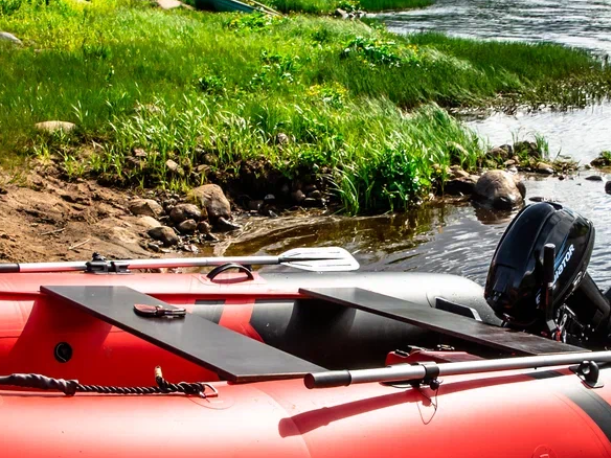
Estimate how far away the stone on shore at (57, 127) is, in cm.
762.9
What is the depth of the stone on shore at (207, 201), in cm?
733.2
